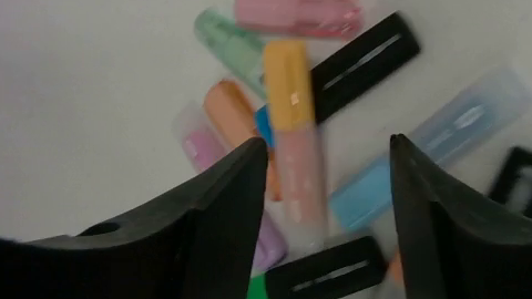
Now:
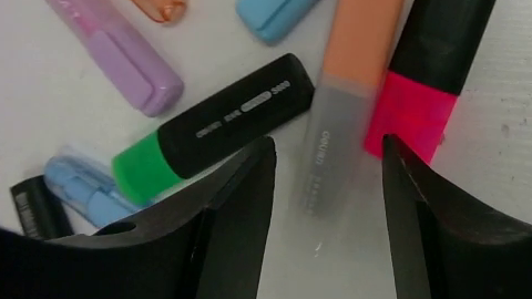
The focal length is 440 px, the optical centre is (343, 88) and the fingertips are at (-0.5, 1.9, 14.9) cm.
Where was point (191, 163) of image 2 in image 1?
out of view
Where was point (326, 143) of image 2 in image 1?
out of view
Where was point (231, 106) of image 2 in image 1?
[321, 271]
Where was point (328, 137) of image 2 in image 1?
out of view
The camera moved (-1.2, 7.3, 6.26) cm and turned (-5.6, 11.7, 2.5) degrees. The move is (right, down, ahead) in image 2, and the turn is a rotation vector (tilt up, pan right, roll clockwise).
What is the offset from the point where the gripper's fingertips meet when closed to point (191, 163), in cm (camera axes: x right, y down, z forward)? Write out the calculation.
Match in image 1: out of view, so can't triangulate
Depth by eye ≈ 19.0 cm
Right of the camera = (x - centre x) × depth / focal length = (191 - 343) × 19.0 / 440 = -6.6 cm
Down from the camera = (y - centre y) × depth / focal length = (163 - 88) × 19.0 / 440 = 3.2 cm
Offset = (right, down, depth) - fingertips = (-6.6, 3.2, 19.0) - (-0.5, 1.9, 14.9) = (-6.1, 1.3, 4.1) cm
Between the fingers? no
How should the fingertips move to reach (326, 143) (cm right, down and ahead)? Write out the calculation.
Match in image 1: out of view, so can't triangulate
Depth by eye ≈ 17.2 cm
Right of the camera = (x - centre x) × depth / focal length = (326 - 343) × 17.2 / 440 = -0.7 cm
Down from the camera = (y - centre y) × depth / focal length = (143 - 88) × 17.2 / 440 = 2.1 cm
Offset = (right, down, depth) - fingertips = (-0.7, 2.1, 17.2) - (-0.5, 1.9, 14.9) = (-0.2, 0.2, 2.3) cm
Between the fingers? no
